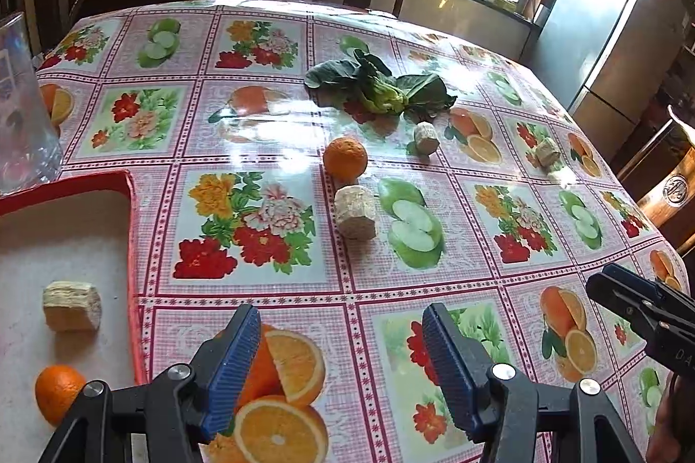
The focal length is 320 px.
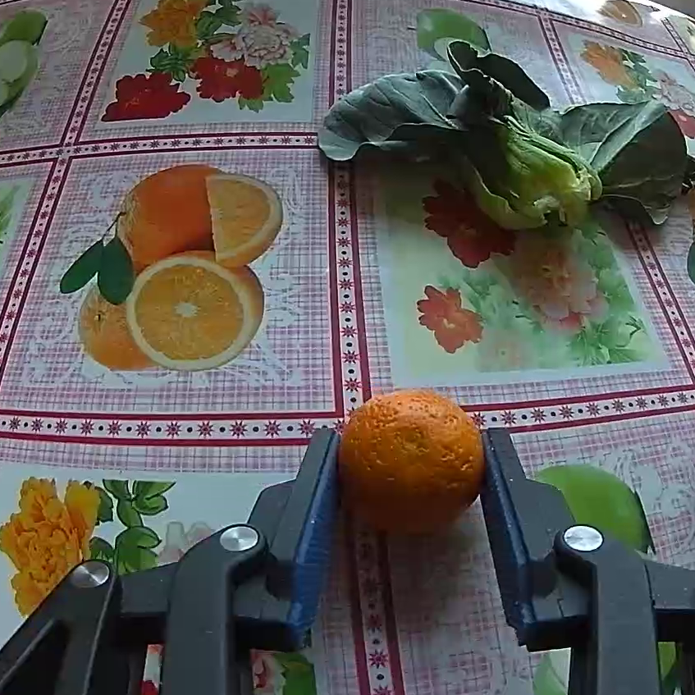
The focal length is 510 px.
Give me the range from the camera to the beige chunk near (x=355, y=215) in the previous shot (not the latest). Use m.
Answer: 0.202 m
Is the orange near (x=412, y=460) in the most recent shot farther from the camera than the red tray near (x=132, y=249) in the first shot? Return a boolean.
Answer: False
